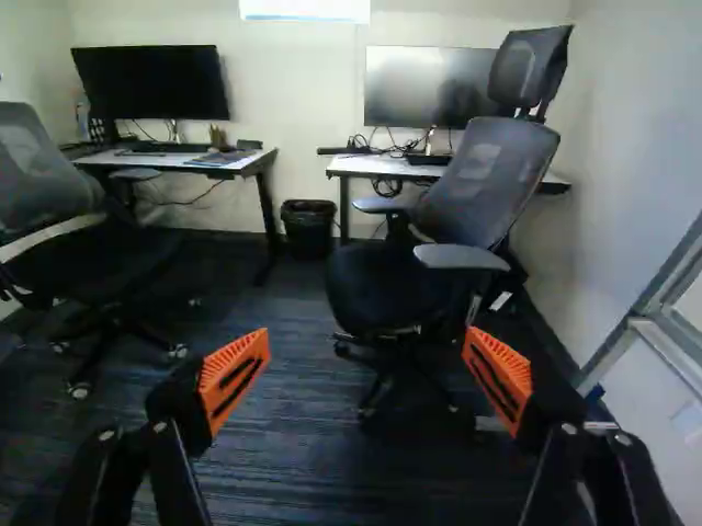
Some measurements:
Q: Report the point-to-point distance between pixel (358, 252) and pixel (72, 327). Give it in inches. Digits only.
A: 59.9
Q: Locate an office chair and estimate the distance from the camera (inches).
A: (489, 181), 31.1 inches
